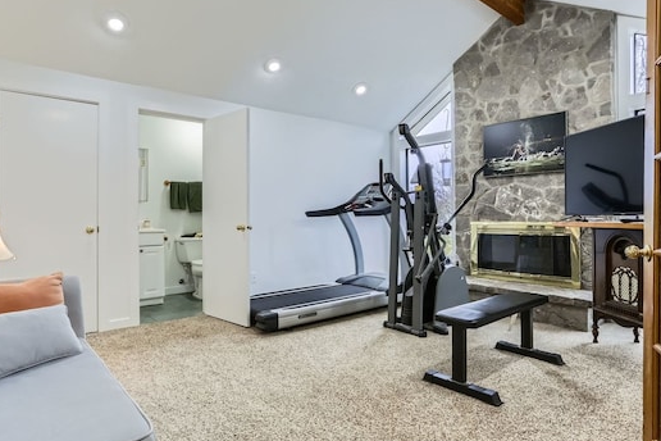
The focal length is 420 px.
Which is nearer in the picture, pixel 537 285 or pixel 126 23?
pixel 126 23

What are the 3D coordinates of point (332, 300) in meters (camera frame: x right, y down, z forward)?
(0.01, 0.80, 4.22)

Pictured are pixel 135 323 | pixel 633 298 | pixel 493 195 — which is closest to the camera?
pixel 633 298

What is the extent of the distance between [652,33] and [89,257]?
4.00 metres

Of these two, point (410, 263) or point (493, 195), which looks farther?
point (493, 195)

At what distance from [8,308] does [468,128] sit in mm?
4693

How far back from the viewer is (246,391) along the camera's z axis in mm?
2466

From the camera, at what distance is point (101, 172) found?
3.72 m

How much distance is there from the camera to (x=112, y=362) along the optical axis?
2.93m

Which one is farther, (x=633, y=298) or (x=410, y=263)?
(x=410, y=263)

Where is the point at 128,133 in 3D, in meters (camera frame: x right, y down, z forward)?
(-1.88, -0.80, 3.88)

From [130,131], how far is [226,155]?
0.90 m

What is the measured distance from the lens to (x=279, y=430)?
2.01m

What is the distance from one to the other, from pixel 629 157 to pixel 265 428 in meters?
3.21

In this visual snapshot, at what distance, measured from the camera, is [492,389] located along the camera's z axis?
250cm

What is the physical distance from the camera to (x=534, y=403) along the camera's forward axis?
233 centimetres

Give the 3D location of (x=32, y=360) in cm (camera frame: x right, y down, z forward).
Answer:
(-125, 59, 173)

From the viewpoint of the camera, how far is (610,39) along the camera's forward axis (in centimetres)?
402

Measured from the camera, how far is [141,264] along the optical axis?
4923 millimetres

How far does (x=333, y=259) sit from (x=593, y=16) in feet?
12.1

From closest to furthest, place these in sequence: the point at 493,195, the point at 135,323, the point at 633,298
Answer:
the point at 633,298, the point at 135,323, the point at 493,195

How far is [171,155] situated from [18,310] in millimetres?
4107

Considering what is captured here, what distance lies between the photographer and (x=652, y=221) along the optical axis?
1.49 m
